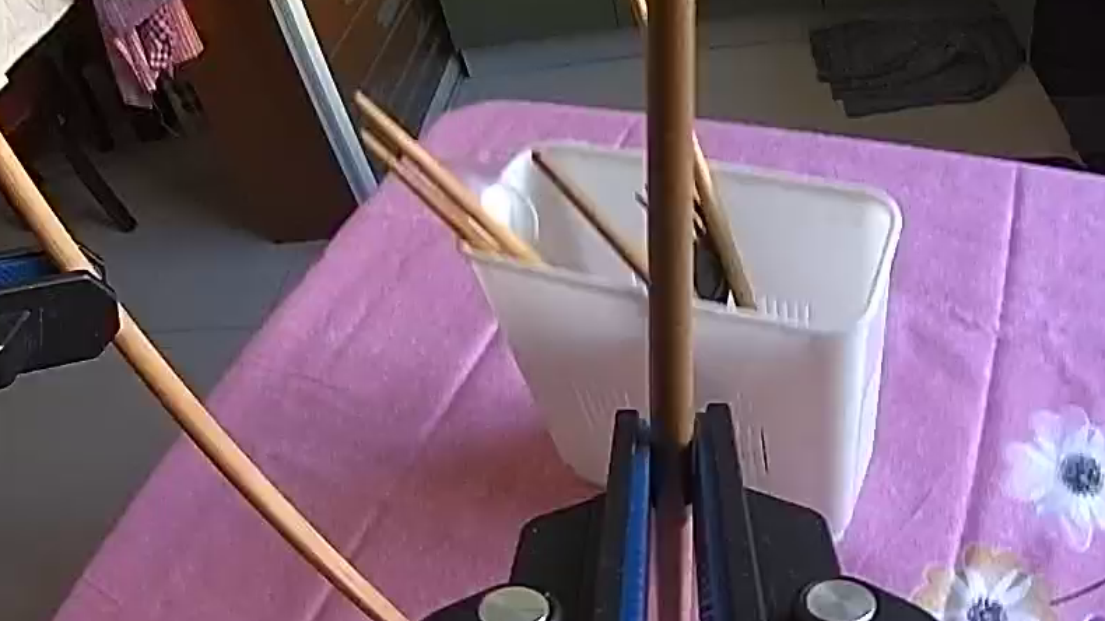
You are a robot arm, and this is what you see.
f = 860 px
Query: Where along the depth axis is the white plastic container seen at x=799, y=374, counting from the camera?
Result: Along the camera's viewing axis, the white plastic container seen at x=799, y=374 is 26.2 centimeters out.
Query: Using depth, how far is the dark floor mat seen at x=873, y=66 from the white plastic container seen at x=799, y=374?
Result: A straight line from the dark floor mat seen at x=873, y=66 to the white plastic container seen at x=799, y=374 would be 170.8 centimeters long.
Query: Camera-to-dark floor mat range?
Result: The range from the camera to the dark floor mat is 185.9 centimeters.
